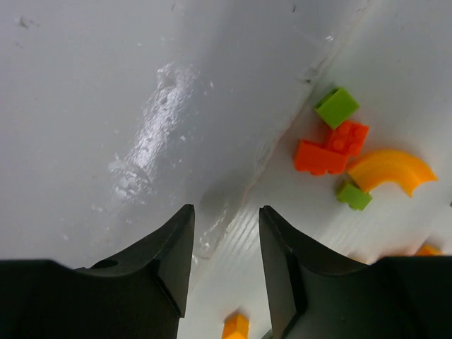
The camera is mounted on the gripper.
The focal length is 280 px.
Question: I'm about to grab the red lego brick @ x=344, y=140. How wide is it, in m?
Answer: 0.017 meters

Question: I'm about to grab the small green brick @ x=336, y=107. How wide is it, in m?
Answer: 0.016 meters

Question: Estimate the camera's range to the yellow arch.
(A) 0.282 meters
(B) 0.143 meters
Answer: (B)

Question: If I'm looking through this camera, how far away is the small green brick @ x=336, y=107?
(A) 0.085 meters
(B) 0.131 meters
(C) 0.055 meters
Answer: (B)

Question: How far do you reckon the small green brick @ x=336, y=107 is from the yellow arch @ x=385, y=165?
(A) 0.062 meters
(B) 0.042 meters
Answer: (B)

